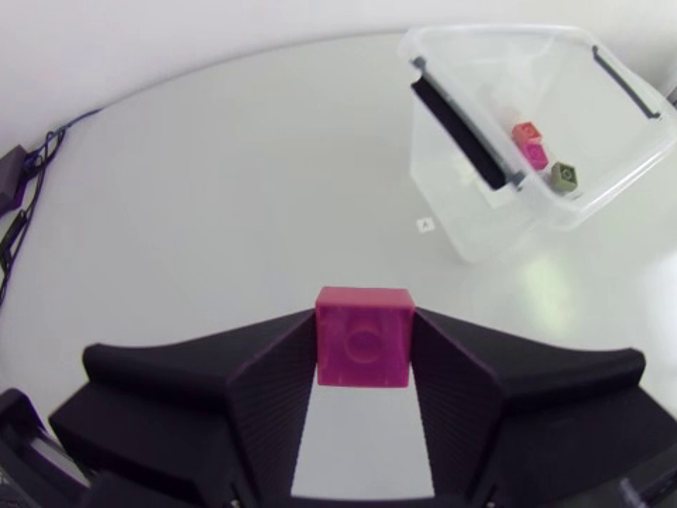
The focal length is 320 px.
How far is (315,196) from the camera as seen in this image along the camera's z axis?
351mm

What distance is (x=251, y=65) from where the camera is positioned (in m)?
0.44

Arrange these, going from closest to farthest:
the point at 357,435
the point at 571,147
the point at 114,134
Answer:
the point at 357,435, the point at 571,147, the point at 114,134

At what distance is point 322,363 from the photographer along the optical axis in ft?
0.32

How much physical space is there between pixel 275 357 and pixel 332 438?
250mm

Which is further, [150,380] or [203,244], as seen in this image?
[203,244]

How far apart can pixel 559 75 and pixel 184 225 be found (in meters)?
0.51

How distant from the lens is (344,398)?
0.910ft

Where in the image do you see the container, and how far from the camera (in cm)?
(461,127), 18.5 cm

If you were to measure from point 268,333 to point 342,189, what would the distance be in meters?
0.29

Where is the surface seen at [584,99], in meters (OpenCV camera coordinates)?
(0.316, -0.195, 0.285)

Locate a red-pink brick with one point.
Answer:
[364,335]

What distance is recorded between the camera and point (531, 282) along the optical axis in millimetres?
308

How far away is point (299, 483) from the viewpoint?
0.25m

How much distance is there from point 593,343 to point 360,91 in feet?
1.49

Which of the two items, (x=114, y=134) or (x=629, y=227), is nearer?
(x=629, y=227)

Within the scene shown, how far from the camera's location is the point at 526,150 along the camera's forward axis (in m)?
0.34

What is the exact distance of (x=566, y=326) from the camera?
28.8cm

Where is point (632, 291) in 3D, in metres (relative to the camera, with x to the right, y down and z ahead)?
(0.393, 0.061, 0.293)
